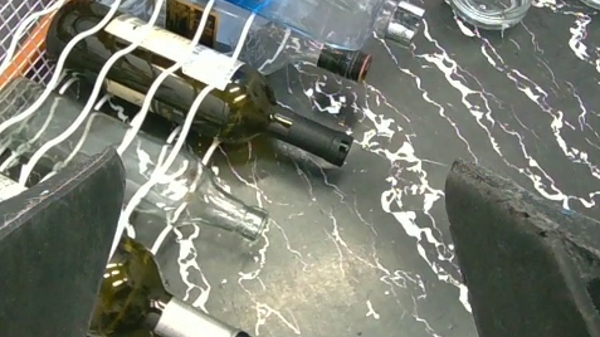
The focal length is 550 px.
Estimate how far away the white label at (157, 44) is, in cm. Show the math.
Real size ≈ 12.1 cm
Opposite edges: (110, 24), (231, 76)
Size in the image = √((231 − 110)² + (76 − 24)²) = 132 px
Depth = focal length × real size ÷ size in the image = 550 × 12.1 ÷ 132 = 50.4 cm
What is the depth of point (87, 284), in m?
0.123
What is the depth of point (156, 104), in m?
0.481
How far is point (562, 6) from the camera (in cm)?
62.6
